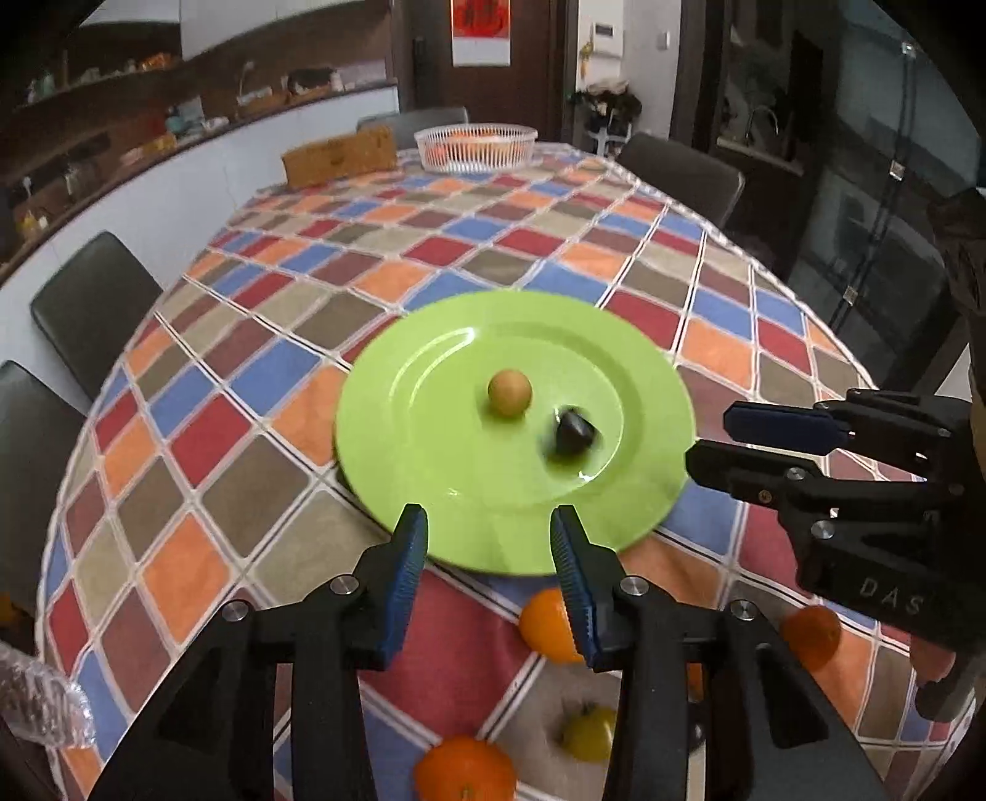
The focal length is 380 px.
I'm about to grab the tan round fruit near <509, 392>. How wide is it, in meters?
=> 0.026m
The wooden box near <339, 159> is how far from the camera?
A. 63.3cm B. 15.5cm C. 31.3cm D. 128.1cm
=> A. 63.3cm
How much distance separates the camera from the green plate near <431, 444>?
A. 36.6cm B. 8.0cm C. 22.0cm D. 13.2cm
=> C. 22.0cm
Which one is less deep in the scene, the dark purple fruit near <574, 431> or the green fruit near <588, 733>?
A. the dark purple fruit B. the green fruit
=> B. the green fruit
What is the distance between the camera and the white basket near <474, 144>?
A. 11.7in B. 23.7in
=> B. 23.7in
